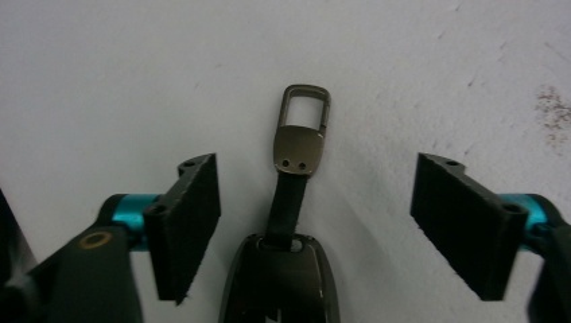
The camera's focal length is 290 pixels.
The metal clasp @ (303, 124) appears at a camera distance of thirteen centimetres.
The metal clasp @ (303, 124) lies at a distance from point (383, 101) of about four centimetres.
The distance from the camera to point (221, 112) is thirteen centimetres.
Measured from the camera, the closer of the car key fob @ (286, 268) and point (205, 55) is the car key fob @ (286, 268).
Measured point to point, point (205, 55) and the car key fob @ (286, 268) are eleven centimetres apart.
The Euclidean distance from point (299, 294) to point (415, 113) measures nine centimetres.
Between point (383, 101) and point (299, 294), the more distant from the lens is point (383, 101).
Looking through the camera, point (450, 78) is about thirteen centimetres away.
